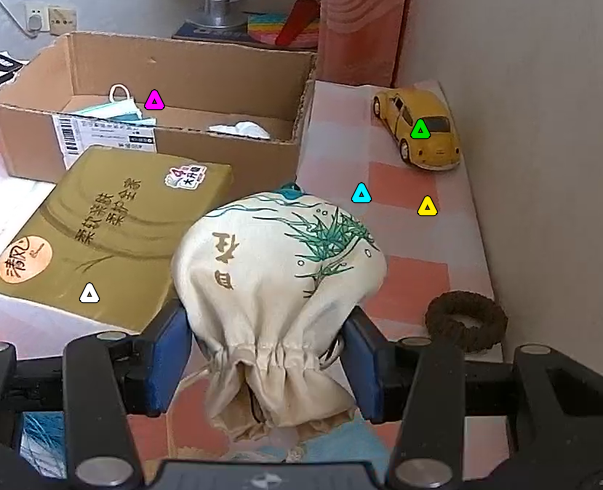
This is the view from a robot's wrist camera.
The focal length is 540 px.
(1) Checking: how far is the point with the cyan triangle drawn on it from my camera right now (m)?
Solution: 0.405 m.
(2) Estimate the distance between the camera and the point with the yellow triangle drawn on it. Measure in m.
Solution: 0.399 m.
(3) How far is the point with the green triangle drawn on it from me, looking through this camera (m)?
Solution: 0.424 m.
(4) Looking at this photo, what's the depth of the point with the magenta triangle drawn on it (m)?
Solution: 0.459 m.
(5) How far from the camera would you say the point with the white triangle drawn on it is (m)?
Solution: 0.230 m.
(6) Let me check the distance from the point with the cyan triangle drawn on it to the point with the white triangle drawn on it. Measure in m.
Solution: 0.233 m.
